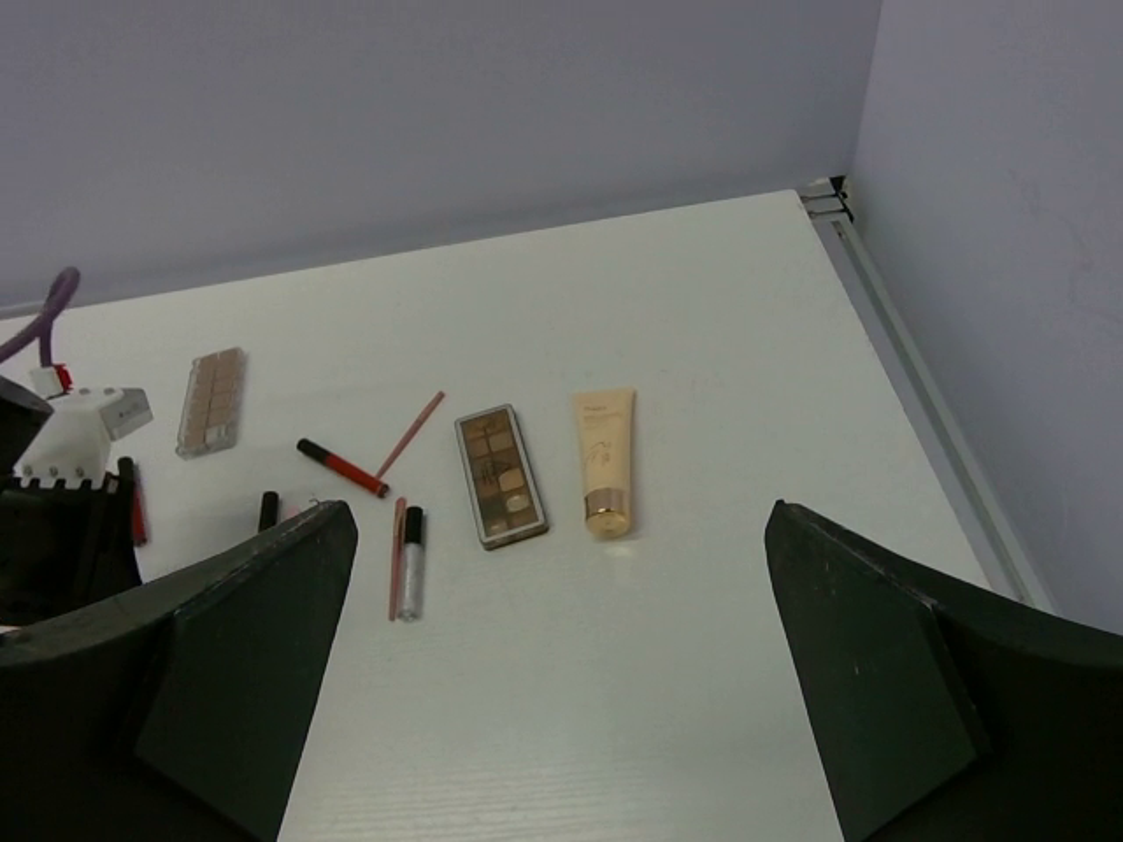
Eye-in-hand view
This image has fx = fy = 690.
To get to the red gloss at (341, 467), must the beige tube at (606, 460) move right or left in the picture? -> left
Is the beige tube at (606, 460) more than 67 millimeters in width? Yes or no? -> no
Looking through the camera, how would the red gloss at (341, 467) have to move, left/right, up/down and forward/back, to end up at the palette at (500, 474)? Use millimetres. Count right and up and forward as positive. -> [136, -3, -29]
